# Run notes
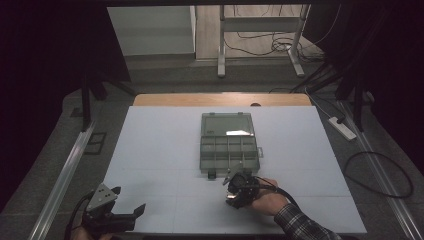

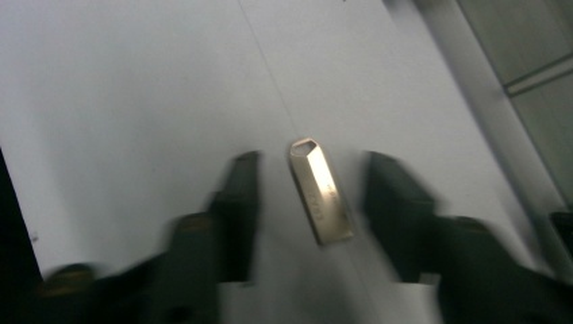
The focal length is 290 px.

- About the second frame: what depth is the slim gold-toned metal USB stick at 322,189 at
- 10.8 cm.
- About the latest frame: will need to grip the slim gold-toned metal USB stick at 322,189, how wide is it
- 1.4 cm.
